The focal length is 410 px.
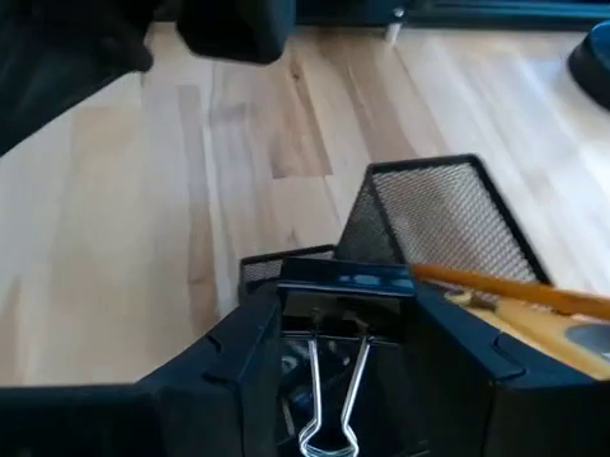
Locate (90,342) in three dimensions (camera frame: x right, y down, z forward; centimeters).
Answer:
(-11.0, 5.9, 20.9)

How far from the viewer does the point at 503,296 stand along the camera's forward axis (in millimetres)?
120

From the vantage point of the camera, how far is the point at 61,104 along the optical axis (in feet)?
0.35

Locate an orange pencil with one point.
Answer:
[550,298]

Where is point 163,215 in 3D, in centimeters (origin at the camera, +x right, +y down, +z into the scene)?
(-8.9, -0.8, 25.6)

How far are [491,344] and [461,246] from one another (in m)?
0.10

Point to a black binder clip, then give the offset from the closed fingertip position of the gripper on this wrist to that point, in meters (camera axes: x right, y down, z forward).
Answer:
(345, 282), offset (-0.001, -0.006, -0.014)

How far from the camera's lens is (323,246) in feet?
0.85

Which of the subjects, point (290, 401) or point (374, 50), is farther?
point (374, 50)

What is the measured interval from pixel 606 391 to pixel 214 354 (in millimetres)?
52

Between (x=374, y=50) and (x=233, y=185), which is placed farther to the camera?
(x=374, y=50)

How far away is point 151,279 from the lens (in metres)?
0.23

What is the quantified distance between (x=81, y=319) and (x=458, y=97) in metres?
0.34

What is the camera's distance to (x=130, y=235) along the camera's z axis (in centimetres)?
24.5

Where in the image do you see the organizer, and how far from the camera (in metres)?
[436, 216], 0.166 metres

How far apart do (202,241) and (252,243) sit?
30 millimetres

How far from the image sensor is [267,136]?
30.4 cm

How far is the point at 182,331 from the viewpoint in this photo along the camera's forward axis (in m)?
0.22

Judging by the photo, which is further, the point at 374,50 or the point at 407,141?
the point at 374,50

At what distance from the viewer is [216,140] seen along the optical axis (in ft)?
0.97
